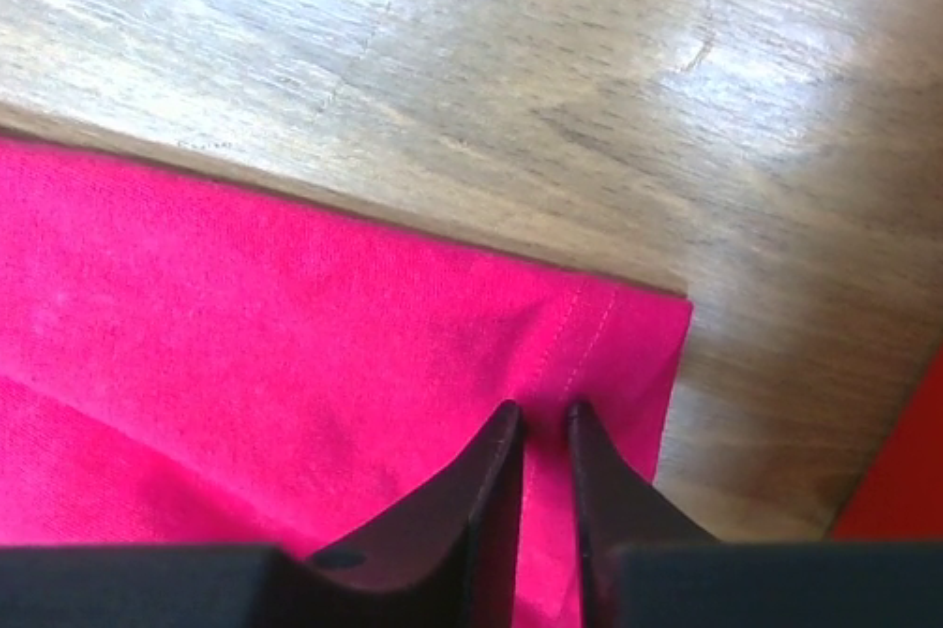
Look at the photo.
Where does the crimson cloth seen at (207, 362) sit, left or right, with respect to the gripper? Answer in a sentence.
Relative to my fingers, the crimson cloth is on my left.
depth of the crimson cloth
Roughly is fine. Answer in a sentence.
In camera coordinates, the crimson cloth has a depth of 147mm.
